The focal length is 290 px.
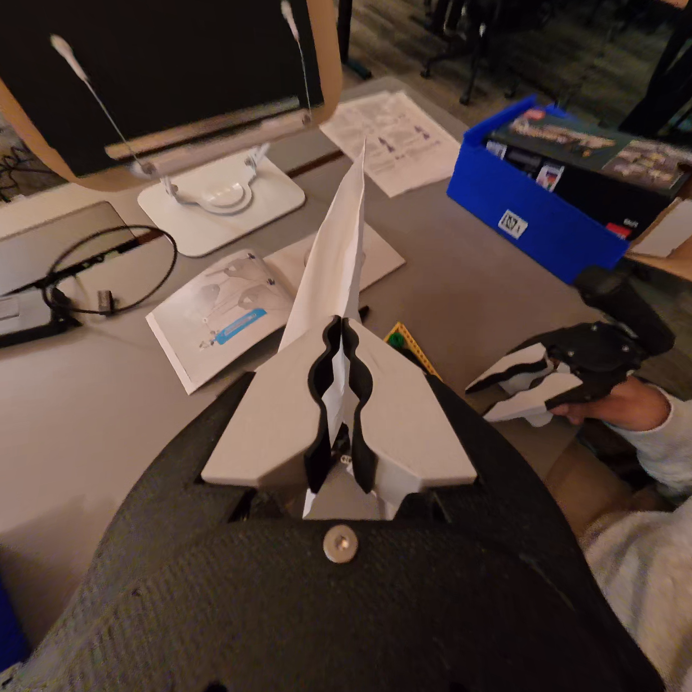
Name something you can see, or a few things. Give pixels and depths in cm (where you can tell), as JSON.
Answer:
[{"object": "looped cable", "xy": [112, 266]}, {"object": "white paper bag", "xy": [333, 254], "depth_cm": 15.8}, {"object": "open instruction booklet", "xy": [239, 307], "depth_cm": 35.7}, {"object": "white stand", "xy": [221, 202], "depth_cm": 45.7}, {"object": "loose printed sheet", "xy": [389, 142], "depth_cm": 58.3}, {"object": "blue bin", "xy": [531, 213], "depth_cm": 43.6}]

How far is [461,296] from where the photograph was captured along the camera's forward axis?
0.440m

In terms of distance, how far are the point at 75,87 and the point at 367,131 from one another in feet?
1.611

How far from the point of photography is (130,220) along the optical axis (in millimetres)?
439

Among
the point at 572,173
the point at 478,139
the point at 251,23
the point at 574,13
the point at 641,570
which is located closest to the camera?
the point at 641,570

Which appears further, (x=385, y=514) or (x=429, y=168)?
(x=429, y=168)

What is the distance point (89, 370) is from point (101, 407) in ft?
0.167

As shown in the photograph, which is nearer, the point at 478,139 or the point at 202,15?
the point at 202,15

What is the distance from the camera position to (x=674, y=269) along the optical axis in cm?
40.4

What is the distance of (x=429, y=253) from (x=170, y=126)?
0.366 meters

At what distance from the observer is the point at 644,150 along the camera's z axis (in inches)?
16.35

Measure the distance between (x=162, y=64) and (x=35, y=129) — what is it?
0.122 metres

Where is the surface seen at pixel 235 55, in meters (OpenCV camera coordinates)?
(-0.112, -0.295, 0.295)

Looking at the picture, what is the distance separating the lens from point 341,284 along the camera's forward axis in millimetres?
153

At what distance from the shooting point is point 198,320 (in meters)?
0.360

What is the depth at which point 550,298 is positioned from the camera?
1.489ft

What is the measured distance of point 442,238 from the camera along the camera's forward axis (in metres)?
0.487

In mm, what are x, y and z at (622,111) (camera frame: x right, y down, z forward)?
(2038, -1725, 2136)
